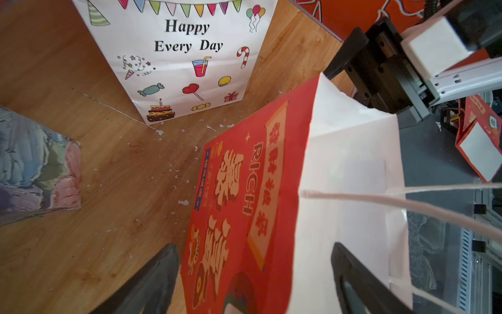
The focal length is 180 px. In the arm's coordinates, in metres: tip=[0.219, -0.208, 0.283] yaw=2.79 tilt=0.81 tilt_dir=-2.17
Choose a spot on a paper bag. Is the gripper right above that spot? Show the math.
Paper bag: at (229, 268)
Spot straight below the gripper: (243, 242)
Offset right in the image ≈ -0.008 m
Offset up in the image ≈ -0.019 m
Image right, in the arm's axes = (cos(yaw), sin(yaw)) = (cos(2.79), sin(2.79)) = (-0.939, 0.344)
Image up, in the arm's axes = (-sin(yaw), cos(yaw)) = (-0.344, -0.939)
Move = offset right × image right + offset up × image up = -0.008 × (-0.939, 0.344) + (-0.019) × (-0.344, -0.939) = (0.014, 0.015) m
Goal = tip + move = (0.219, -0.208) + (0.014, 0.015) = (0.233, -0.193) m
Distance to move = √(0.014² + 0.015²) = 0.021 m
Lined up (within 0.02 m)? 0.021 ≥ 0.02, so no
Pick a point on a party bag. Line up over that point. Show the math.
Party bag: at (180, 51)
Spot straight below the gripper: (243, 242)
Offset right in the image ≈ -0.077 m
Offset up in the image ≈ 0.213 m
Image right, in the arm's axes = (cos(yaw), sin(yaw)) = (cos(2.79), sin(2.79)) = (-0.939, 0.344)
Image up, in the arm's axes = (-sin(yaw), cos(yaw)) = (-0.344, -0.939)
Move = offset right × image right + offset up × image up = -0.077 × (-0.939, 0.344) + 0.213 × (-0.344, -0.939) = (-0.001, -0.226) m
Goal = tip + move = (0.219, -0.208) + (-0.001, -0.226) = (0.218, -0.434) m
Distance to move = √((-0.001)² + (-0.226)²) = 0.226 m
Lined up before moving (within 0.02 m)? 0.226 ≥ 0.02, so no
